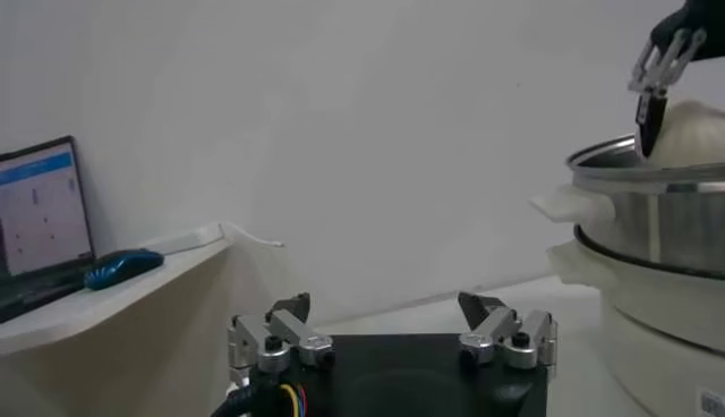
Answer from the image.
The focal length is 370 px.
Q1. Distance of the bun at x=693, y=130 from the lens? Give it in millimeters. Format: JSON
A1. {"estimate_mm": 345}

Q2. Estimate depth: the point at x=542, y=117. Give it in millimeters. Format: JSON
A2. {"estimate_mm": 604}

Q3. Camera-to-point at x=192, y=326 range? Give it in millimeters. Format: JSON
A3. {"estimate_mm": 727}

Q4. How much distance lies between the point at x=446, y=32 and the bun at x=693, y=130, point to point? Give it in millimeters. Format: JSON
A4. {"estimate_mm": 375}

